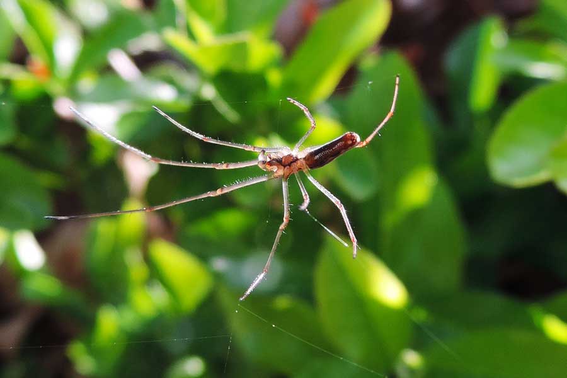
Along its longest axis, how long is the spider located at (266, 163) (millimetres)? 45 mm.
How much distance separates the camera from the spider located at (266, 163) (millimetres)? 115 mm.
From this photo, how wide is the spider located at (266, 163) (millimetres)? 26 mm.
